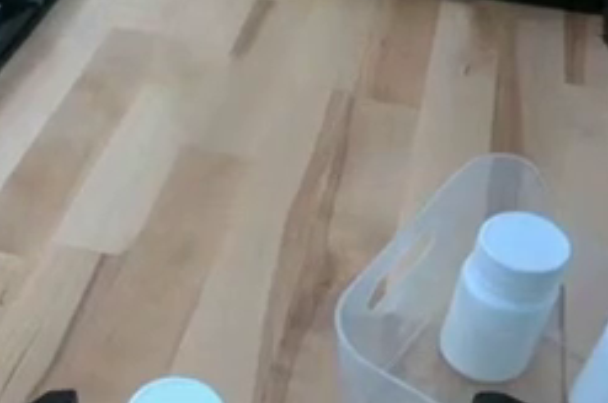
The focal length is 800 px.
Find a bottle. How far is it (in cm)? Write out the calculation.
Location: (513, 269)
Opposite edges: (458, 278), (549, 314)
Size in pixels = √((549 − 458)² + (314 − 278)²) = 98 px
Actual size ≈ 4.0 cm
Depth = focal length × actual size ÷ size in pixels = 800 × 4.0 ÷ 98 = 32.7 cm
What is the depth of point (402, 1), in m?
0.62
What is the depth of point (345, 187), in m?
0.47
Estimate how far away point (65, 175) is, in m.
0.48
